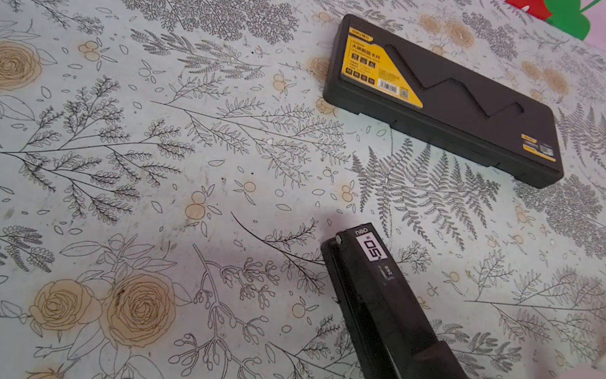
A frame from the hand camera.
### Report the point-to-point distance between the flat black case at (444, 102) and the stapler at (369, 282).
The distance of the flat black case at (444, 102) from the stapler at (369, 282) is about 194 mm.

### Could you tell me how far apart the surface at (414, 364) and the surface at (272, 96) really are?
The segment joining the surface at (414, 364) and the surface at (272, 96) has a length of 217 mm.

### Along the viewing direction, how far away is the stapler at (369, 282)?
The stapler at (369, 282) has a depth from the camera of 212 mm.

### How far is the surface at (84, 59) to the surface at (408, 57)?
A straight line from the surface at (84, 59) to the surface at (408, 57) would be 274 mm long.

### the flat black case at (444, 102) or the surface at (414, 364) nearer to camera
Between the flat black case at (444, 102) and the surface at (414, 364), the one more in the foreground is the surface at (414, 364).

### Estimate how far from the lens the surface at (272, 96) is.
The distance from the camera to the surface at (272, 96) comes out to 298 mm.

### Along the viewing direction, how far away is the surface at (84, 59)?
Measured from the camera, the surface at (84, 59) is 261 mm away.

